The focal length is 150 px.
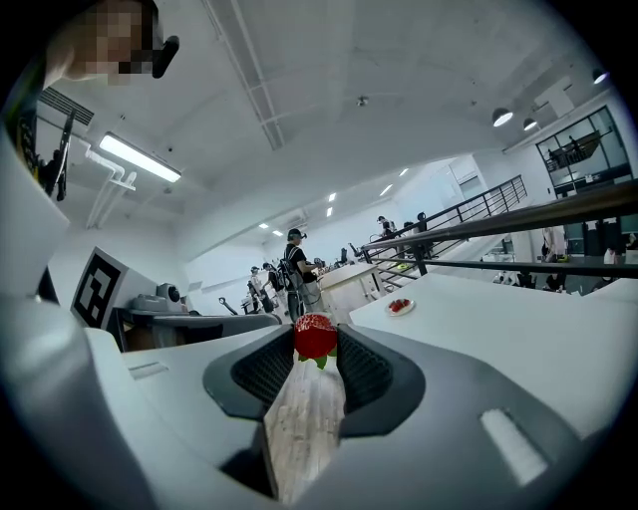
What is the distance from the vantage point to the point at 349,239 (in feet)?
20.11

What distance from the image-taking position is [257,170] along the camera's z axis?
2.60 m

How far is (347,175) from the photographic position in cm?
265.6

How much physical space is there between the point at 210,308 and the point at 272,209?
271.9 cm

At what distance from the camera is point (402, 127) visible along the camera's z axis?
2.50m

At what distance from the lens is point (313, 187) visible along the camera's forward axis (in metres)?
2.66

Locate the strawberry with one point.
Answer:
(316, 336)

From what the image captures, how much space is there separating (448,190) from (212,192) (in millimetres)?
7399

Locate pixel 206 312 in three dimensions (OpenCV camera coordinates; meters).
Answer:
(-2.508, 1.360, 2.811)

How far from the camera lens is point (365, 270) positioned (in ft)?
6.22

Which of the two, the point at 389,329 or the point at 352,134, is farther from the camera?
the point at 352,134

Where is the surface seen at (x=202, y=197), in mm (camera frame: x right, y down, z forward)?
(-2416, -1146, 2605)

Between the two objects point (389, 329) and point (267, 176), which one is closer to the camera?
point (389, 329)

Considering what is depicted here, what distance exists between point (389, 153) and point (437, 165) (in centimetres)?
385.0

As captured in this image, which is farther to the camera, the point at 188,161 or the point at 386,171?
the point at 386,171

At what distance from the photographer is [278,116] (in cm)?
153.5

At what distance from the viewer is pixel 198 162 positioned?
1.98 m

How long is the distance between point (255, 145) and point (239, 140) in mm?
340
